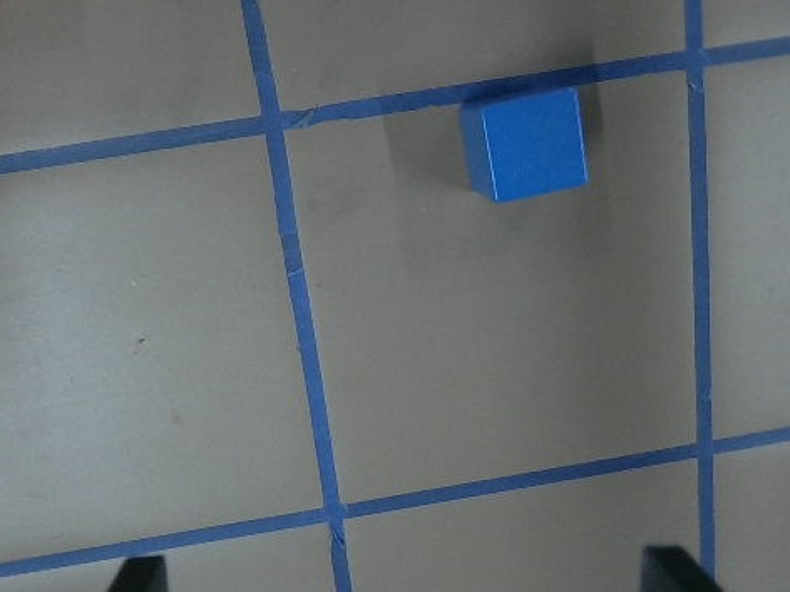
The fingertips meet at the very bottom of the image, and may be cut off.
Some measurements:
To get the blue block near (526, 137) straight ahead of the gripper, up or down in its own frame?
up

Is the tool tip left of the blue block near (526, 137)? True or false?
True

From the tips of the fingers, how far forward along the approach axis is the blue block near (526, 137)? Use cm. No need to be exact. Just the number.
23

